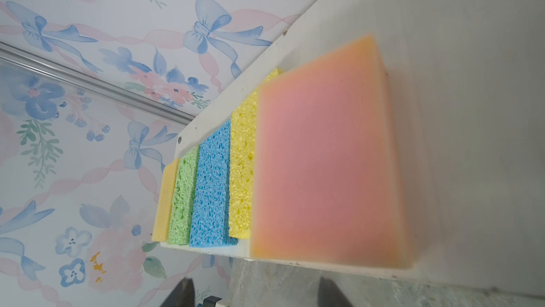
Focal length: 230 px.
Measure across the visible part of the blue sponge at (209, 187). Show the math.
Physical size ≈ 12.4 cm
Edges: (207, 138), (213, 246)
Apparent size = √((213 − 207)² + (246 − 138)²) = 108 px
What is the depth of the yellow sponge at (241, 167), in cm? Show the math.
Physical size ≈ 12.4 cm
Edges: (237, 238), (245, 100)
Apparent size = √((245 − 237)² + (238 − 100)²) = 138 px
Depth = focal length × physical size / apparent size = 230 × 12.4 / 138 = 20.7 cm
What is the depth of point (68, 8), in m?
0.441
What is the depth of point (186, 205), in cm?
28.2
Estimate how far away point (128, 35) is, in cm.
48.6
